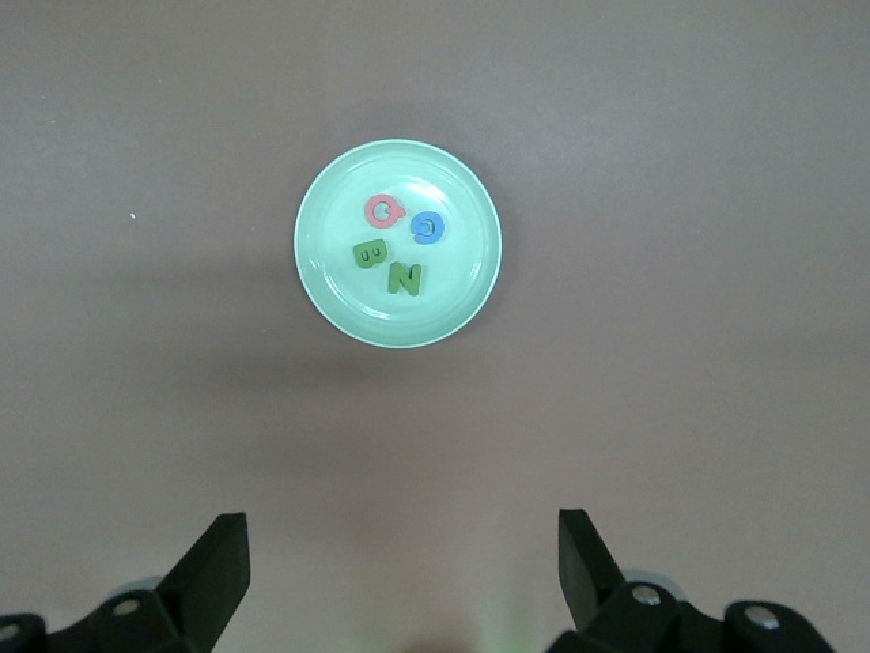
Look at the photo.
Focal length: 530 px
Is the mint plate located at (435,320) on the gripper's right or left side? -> right
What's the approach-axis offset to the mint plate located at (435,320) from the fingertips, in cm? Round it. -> 37
